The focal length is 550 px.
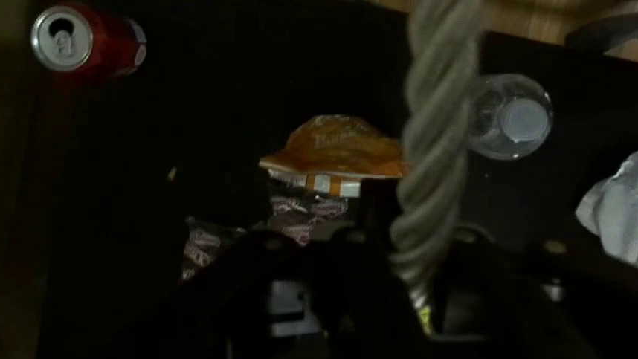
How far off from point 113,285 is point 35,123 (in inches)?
9.70

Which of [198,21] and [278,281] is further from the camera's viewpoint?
[198,21]

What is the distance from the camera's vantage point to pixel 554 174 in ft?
1.866

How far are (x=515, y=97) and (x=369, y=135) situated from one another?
0.144m

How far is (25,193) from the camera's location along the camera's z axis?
0.695 metres

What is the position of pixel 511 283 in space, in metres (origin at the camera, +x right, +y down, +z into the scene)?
(0.036, 0.019, 0.105)

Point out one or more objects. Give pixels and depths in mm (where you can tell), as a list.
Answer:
- rope (445, 51)
- clear bottle (508, 117)
- red can (88, 41): 441 mm

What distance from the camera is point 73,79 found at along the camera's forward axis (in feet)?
1.503

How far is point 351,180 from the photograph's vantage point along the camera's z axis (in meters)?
0.453

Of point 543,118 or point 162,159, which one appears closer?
point 543,118

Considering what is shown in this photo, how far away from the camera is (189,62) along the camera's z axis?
21.94 inches

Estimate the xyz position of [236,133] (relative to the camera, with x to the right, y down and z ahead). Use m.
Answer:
(-0.087, -0.049, 0.569)

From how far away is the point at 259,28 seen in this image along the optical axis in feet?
1.803

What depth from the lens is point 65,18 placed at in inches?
17.29

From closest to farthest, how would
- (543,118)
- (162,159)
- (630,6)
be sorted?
(543,118) → (162,159) → (630,6)

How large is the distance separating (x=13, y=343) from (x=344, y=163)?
59.1 centimetres

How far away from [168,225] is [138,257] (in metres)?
0.052

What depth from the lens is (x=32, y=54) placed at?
64.7 centimetres
